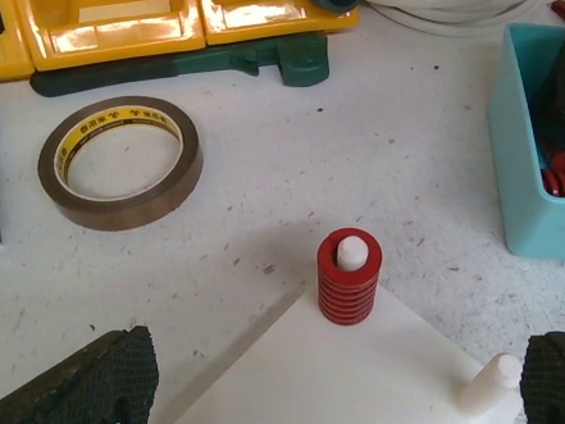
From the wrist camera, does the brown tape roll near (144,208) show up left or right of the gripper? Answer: Confirmed: left.
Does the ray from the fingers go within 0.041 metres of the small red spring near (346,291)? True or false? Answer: false
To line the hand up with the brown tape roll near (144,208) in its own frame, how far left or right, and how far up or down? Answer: Aligning the claw with the brown tape roll near (144,208) in gripper coordinates takes 12.0 centimetres left and 6.9 centimetres down.
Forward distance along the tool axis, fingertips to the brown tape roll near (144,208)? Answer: Something like 18.9 centimetres.
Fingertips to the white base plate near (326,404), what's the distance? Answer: About 17.1 centimetres from the white base plate near (326,404).
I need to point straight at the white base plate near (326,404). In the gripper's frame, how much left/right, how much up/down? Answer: The sideways and vertical offset from the gripper's axis to the white base plate near (326,404) is 0.9 centimetres left and 13.4 centimetres down.
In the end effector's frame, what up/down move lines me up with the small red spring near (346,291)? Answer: The TCP, moving up or down in the gripper's own frame to center on the small red spring near (346,291), needs to go 7.1 centimetres down.
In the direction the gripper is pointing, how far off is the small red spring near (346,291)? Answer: 11.5 centimetres from the fingertips.
